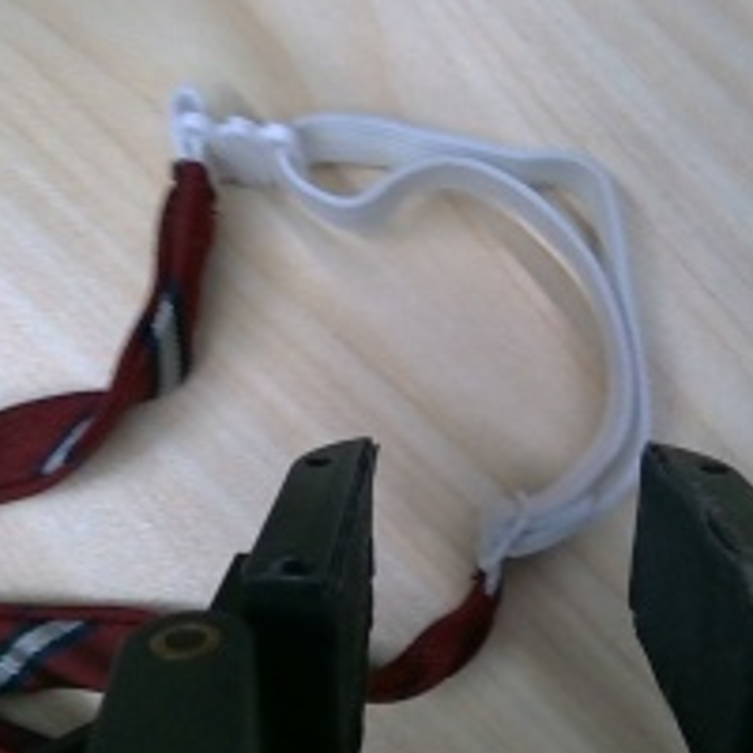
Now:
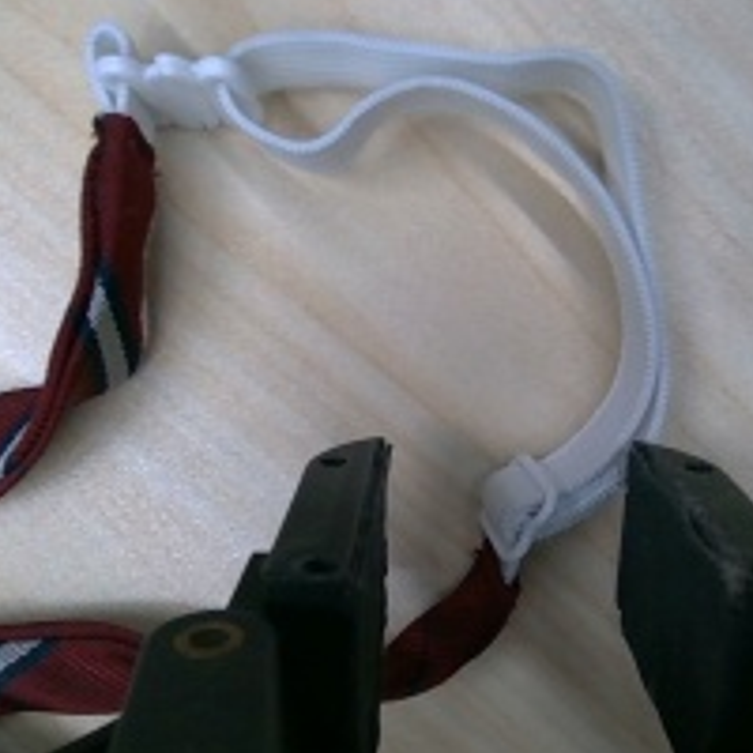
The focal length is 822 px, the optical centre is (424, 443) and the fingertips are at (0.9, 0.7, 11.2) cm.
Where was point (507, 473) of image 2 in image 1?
[504, 488]
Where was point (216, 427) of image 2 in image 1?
[251, 434]
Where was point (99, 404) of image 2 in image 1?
[150, 409]
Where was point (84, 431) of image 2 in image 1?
[134, 432]
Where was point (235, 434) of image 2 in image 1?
[266, 441]
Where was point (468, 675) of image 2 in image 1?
[466, 678]
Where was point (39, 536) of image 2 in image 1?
[85, 526]
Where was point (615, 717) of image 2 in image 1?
[598, 722]
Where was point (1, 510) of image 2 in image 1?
[54, 499]
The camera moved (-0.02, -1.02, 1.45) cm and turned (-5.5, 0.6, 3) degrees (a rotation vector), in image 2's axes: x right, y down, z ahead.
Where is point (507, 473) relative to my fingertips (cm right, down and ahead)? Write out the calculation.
In image 1: (504, 488)
Lens distortion: small
Corrected for the turn = (504, 488) rotated by (5.5, -0.6, -3) degrees = (495, 405)
Parallax in y = 405 - 473 = -68 px
Pixels from centre = 405 - 443 = -38 px
Depth = (focal length × move down - pixels from centre × move ahead) / parallax = (822 × (-1.02) - (-38) × 1.45) / (-68) = (-838.44 - (-55.1)) / (-68) = -783.34 / (-68) = 11.5 cm
Right of the camera = (x - centre x) × depth / focal length = (507 - 424) × 11.5 / 822 = 1.2 cm
Down from the camera = (y - centre y) × depth / focal length = (473 - 443) × 11.5 / 822 = 0.4 cm
Offset = (right, down, depth) - fingertips = (1.2, 0.4, 11.5) - (0.9, 0.7, 11.2) = (0.3, -0.3, 0.3) cm
Between the fingers? yes
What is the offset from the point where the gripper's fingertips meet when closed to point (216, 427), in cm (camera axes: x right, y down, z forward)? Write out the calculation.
In image 1: (251, 434)
Lens distortion: small
Corrected for the turn = (251, 434) rotated by (5.5, -0.6, -3) degrees = (239, 364)
Parallax in y = 364 - 427 = -63 px
Pixels from centre = 364 - 443 = -79 px
Depth = (focal length × move down - pixels from centre × move ahead) / parallax = (822 × (-1.02) - (-79) × 1.45) / (-63) = (-838.44 - (-114.55)) / (-63) = -723.89 / (-63) = 11.5 cm
Right of the camera = (x - centre x) × depth / focal length = (216 - 424) × 11.5 / 822 = -2.9 cm
Down from the camera = (y - centre y) × depth / focal length = (427 - 443) × 11.5 / 822 = -0.2 cm
Offset = (right, down, depth) - fingertips = (-2.9, -0.2, 11.5) - (0.9, 0.7, 11.2) = (-3.8, -0.9, 0.3) cm
Between the fingers? maybe
